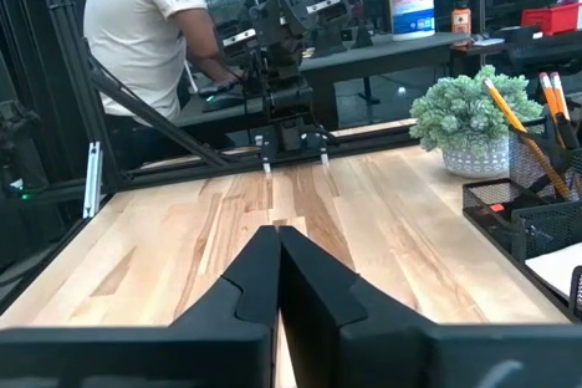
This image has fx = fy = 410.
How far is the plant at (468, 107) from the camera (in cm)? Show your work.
Physical size ≈ 10.2 cm
Edge pixels: (447, 78), (494, 141)
Size in pixels = √((494 − 447)² + (141 − 78)²) = 79 px
Distance from the camera = focal length × physical size ÷ size in pixels = 410 × 10.2 ÷ 79 = 52.9 cm
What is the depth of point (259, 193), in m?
0.649
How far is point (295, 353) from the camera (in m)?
0.084
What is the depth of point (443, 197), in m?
0.516
